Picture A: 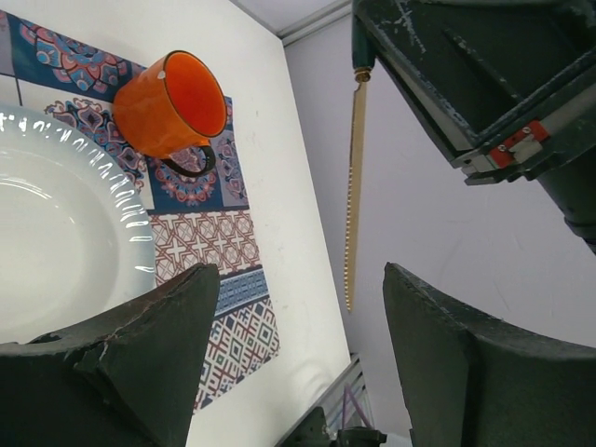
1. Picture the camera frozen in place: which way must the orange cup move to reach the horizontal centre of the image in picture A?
Right.
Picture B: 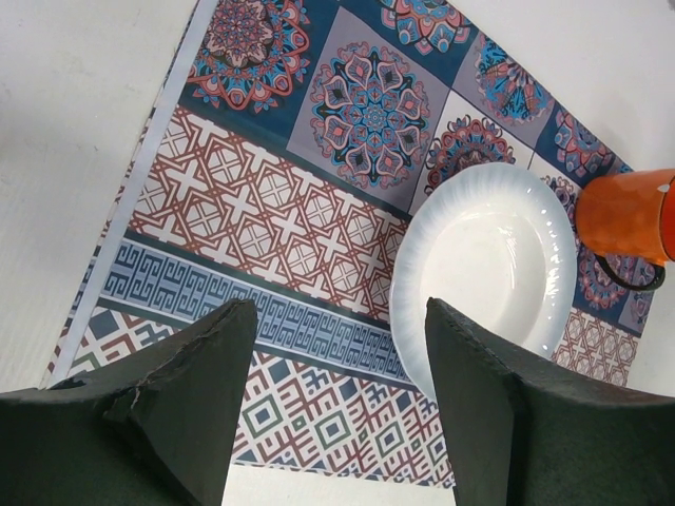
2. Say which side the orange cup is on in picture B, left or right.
Right.
